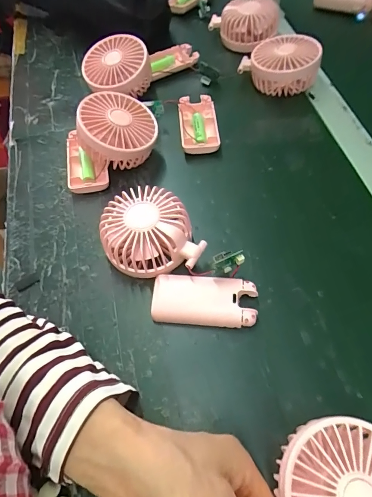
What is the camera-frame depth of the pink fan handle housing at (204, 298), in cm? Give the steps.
Opposite edges: (150, 306), (258, 312)
Real span across the view ≈ 9.9 cm
Span in pixels = sqrt((258 - 150)^2 + (312 - 306)^2) = 108 px
Focal length ≈ 340 px
Distance from the camera = focal length * real span / span in pixels = 340 * 9.9 / 108 = 31.2 cm
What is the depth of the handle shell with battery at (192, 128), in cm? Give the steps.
Opposite edges: (200, 95), (206, 153)
Real span across the view ≈ 7.5 cm
Span in pixels = sqrt((206 - 200)^2 + (153 - 95)^2) = 58 px
Distance from the camera = focal length * real span / span in pixels = 340 * 7.5 / 58 = 44.0 cm
